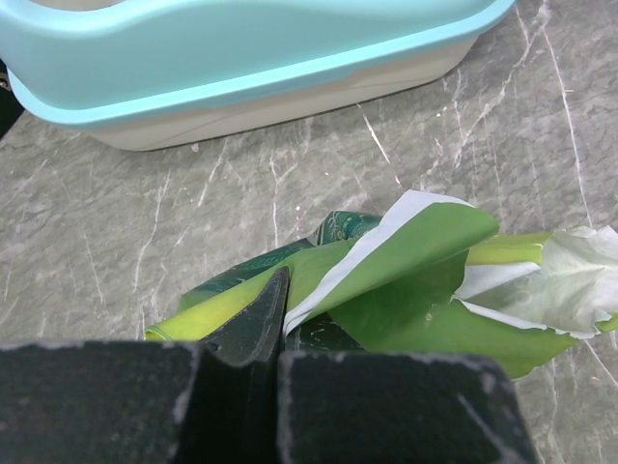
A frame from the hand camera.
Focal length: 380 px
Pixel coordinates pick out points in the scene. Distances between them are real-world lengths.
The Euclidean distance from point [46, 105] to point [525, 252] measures 37.3 cm.
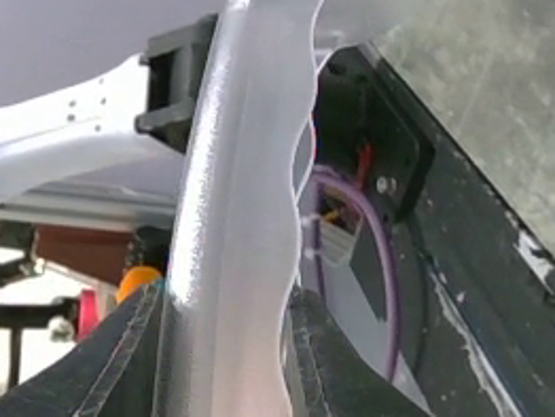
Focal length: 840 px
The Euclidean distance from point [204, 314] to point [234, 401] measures 1.6 cm.
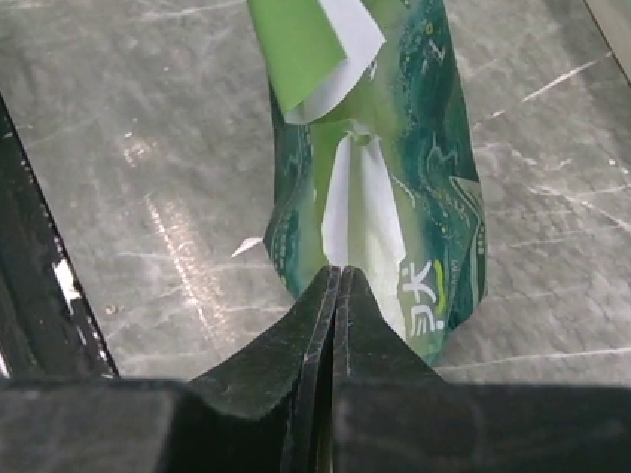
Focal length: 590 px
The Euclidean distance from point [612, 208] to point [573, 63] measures 10.9 cm.
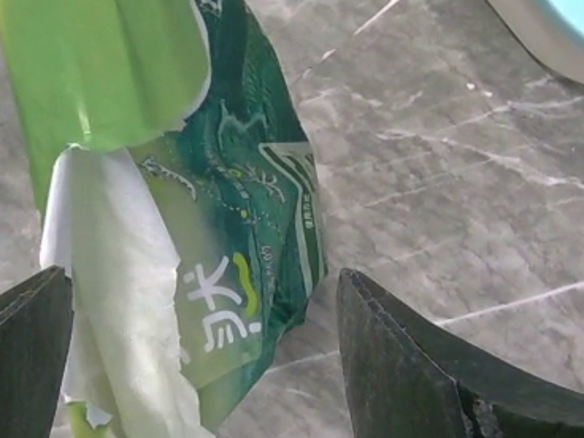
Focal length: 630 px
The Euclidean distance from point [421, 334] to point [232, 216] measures 13.7 cm.
